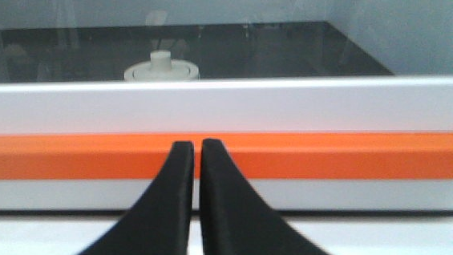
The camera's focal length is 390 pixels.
1. Relative to the hand, does the orange bar at (108, 155) fall on the left or right?
Left
2. Along the approach direction, how far is the orange bar at (108, 155) past the fingertips?
Approx. 129 millimetres
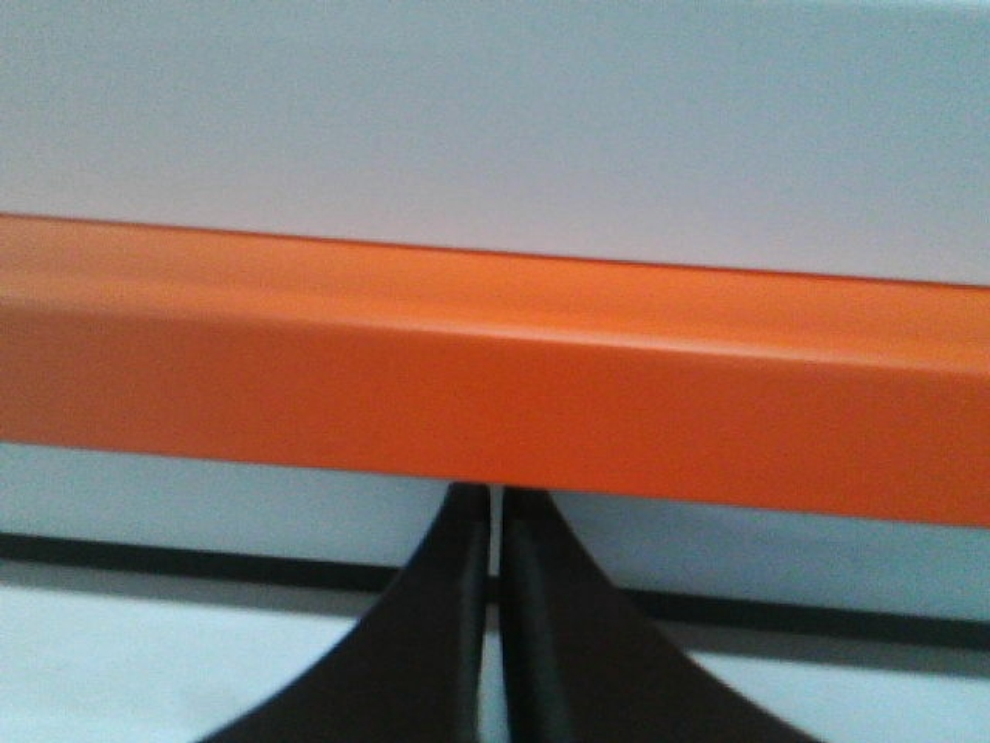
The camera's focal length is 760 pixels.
3. Relative to the hand, does the orange bar at (747, 387) fall on the left or right?
Right
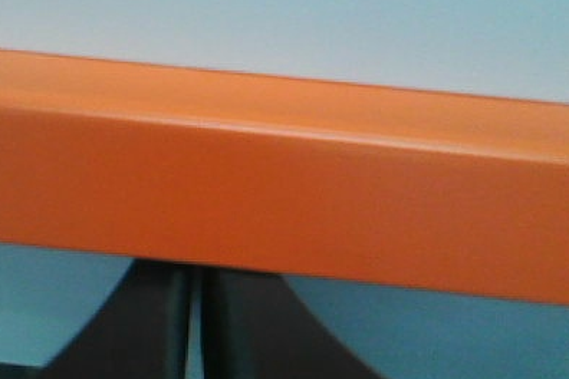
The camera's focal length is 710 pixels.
4. Relative to the hand, does the orange bar at (517, 200) fall on the left or right?
Right
